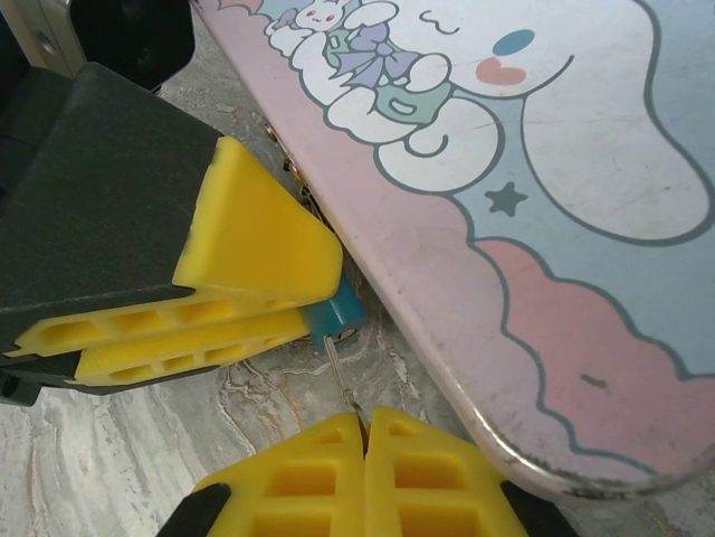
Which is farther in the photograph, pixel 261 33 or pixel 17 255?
pixel 261 33

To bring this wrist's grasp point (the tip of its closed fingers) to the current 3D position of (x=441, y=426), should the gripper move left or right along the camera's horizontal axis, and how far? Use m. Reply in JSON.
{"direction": "right", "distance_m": 0.023}

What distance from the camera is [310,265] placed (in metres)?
0.100

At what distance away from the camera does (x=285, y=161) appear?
0.197m

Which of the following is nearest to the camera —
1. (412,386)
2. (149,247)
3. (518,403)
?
(518,403)

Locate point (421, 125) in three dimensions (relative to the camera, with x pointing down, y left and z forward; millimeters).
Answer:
(-24, -11, 74)

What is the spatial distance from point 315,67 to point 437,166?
0.123ft

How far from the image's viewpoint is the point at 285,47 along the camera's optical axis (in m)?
0.095

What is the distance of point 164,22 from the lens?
0.138m

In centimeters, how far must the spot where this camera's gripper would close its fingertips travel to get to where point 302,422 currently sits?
5.3

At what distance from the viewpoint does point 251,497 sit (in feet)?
0.201

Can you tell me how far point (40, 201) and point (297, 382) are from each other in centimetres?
9.5

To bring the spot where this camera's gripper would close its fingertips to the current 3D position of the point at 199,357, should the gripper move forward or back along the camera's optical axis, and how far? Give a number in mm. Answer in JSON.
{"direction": "forward", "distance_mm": 27}

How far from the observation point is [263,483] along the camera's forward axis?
66 millimetres

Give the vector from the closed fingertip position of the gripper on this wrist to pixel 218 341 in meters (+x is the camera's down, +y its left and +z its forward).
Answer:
(-0.016, 0.038, 0.020)

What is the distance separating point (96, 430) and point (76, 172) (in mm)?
124

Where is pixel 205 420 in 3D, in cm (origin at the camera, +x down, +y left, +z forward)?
(5.3, 5.4, 15.1)

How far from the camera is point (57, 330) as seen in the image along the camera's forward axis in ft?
0.273

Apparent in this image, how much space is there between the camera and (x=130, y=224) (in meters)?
0.078

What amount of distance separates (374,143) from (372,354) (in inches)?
3.35

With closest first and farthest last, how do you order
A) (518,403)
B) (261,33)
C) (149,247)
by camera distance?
(518,403) < (149,247) < (261,33)

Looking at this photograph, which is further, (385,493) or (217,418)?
(217,418)

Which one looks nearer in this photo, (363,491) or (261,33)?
(363,491)

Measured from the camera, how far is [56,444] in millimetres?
165

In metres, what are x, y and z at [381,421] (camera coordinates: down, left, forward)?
(0.030, -0.004, 0.085)

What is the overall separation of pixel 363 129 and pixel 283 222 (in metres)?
0.029

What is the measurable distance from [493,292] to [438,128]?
3.0cm
